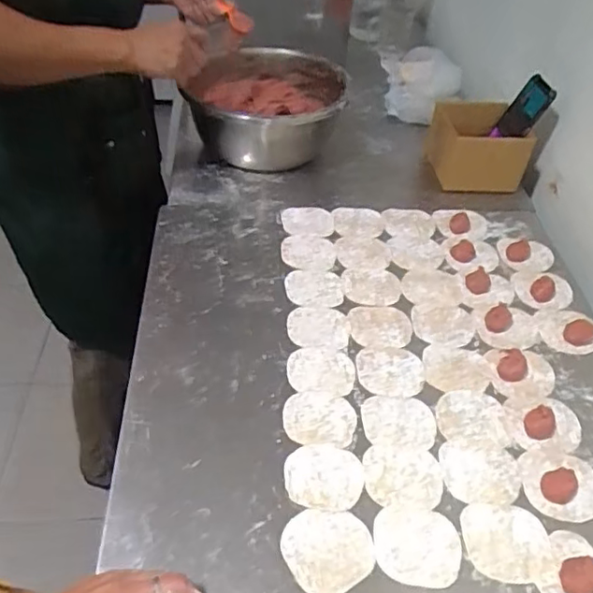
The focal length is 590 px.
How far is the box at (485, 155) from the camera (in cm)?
100.5
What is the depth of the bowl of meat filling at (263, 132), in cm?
101.9
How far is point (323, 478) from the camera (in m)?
0.60
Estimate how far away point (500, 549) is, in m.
0.56
